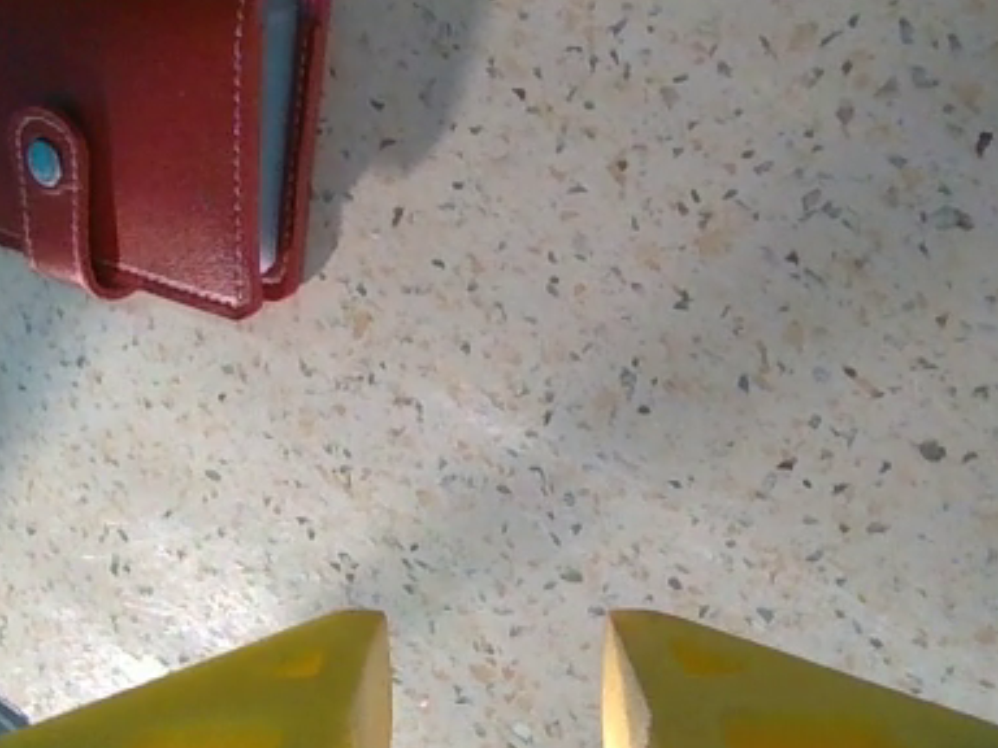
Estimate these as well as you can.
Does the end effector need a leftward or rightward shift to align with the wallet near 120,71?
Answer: left
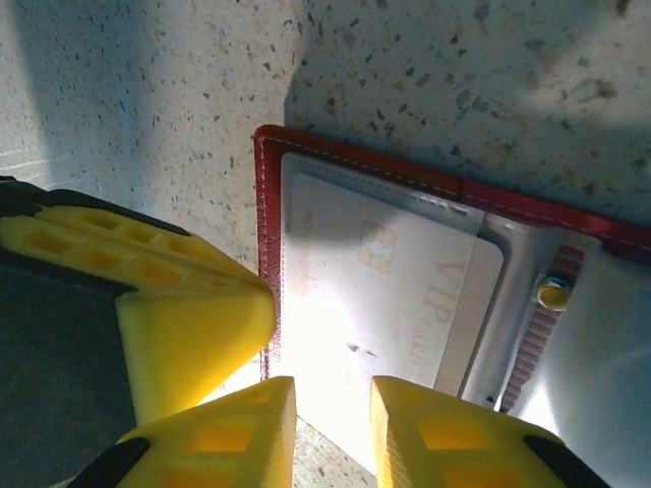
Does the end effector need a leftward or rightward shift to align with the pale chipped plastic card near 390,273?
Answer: right
